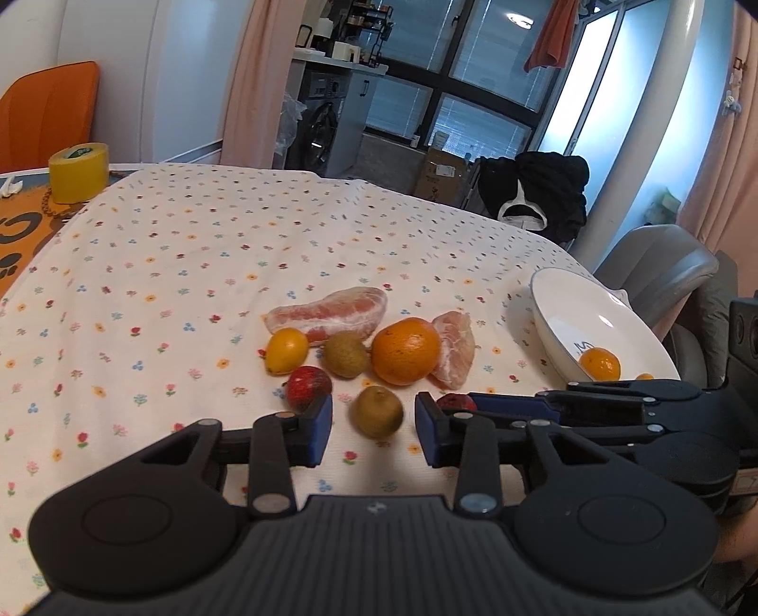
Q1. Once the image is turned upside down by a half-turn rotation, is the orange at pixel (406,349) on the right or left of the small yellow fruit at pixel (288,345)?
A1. left

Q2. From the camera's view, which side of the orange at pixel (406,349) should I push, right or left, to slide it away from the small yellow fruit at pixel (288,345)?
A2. left

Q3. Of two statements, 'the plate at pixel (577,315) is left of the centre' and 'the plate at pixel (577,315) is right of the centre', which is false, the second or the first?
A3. the first

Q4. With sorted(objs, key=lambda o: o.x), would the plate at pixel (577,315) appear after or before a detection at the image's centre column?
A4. after

